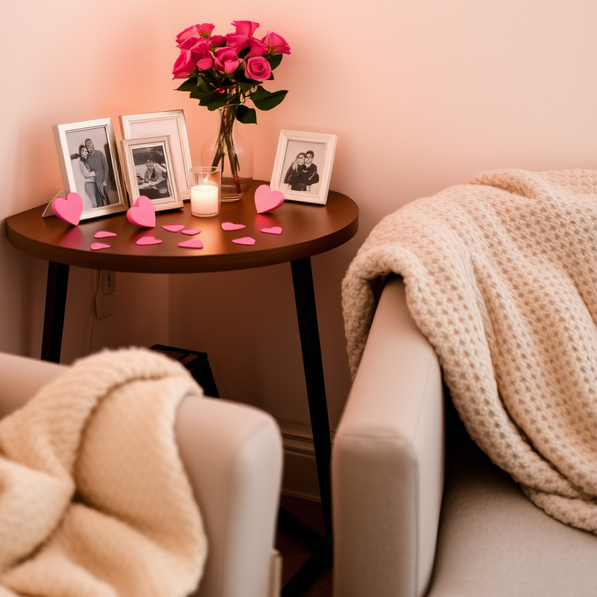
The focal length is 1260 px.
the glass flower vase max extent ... 0.15 m
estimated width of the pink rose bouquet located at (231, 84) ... 0.17 m
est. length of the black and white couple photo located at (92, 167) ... 0.12 m
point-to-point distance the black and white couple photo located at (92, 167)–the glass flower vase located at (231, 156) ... 0.25 m
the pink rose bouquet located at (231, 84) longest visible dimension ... 0.28 m
